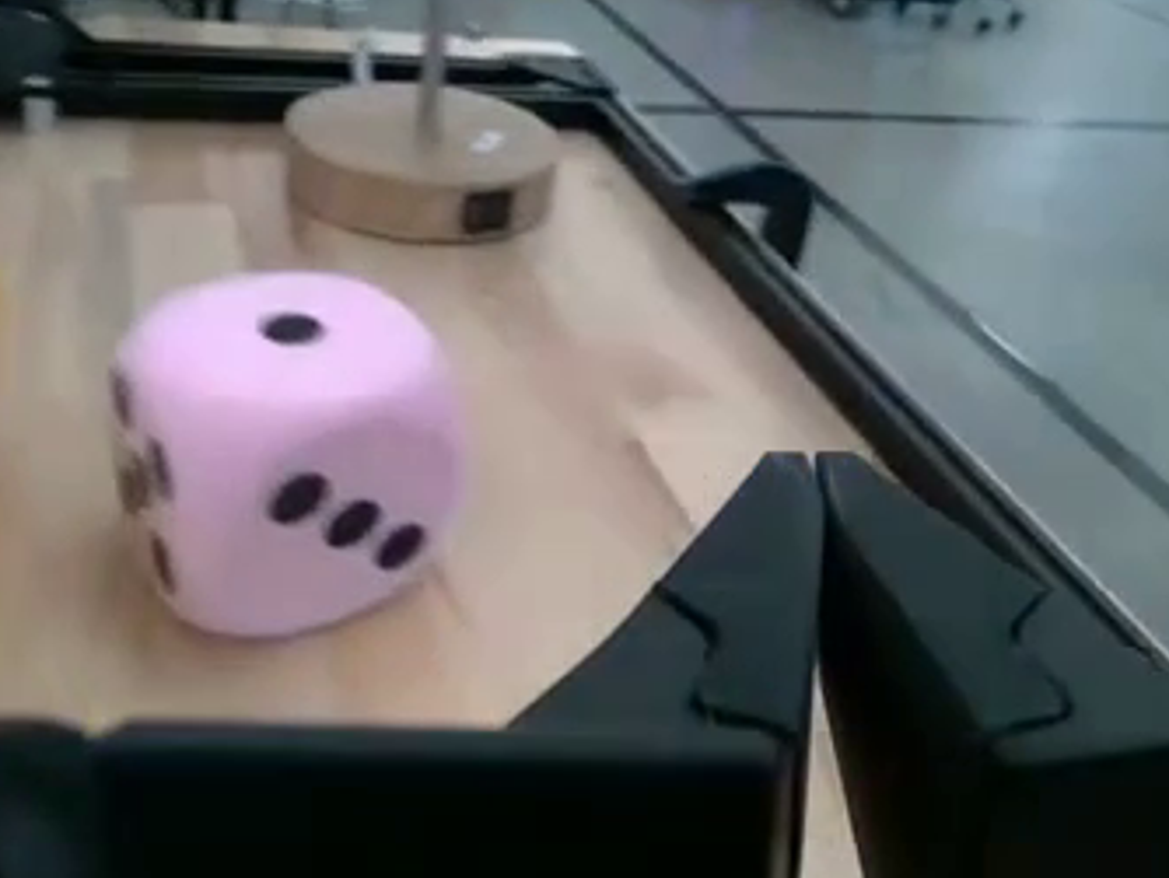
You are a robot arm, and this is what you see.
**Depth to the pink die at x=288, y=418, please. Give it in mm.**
287 mm

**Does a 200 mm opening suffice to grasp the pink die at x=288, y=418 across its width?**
yes

